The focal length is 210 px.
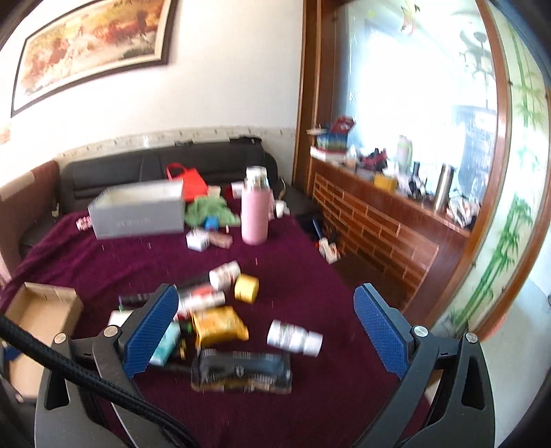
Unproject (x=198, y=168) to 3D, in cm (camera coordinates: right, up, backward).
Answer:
(-47.8, 42.1, -145.0)

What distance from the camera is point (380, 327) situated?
0.249 feet

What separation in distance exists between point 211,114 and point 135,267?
148.7 centimetres

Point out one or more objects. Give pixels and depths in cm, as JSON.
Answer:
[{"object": "black snack bag", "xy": [243, 372], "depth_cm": 21.3}]

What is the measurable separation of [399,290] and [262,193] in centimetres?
73.7

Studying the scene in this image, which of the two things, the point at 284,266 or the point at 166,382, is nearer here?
the point at 166,382

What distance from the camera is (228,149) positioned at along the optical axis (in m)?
1.504

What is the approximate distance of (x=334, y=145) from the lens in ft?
3.813

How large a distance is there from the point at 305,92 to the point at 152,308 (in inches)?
68.22

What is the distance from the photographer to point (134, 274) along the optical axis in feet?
1.273

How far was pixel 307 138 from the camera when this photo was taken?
5.146ft

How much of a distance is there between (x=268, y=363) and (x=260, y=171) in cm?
38.0

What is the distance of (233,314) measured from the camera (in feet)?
1.031

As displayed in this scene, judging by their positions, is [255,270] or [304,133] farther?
[304,133]

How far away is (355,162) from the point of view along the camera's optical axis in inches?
42.04

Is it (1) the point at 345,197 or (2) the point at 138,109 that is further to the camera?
(2) the point at 138,109

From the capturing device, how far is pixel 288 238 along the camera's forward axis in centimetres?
55.1

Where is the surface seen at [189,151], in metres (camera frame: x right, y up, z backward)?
(-0.548, 0.546, -1.428)
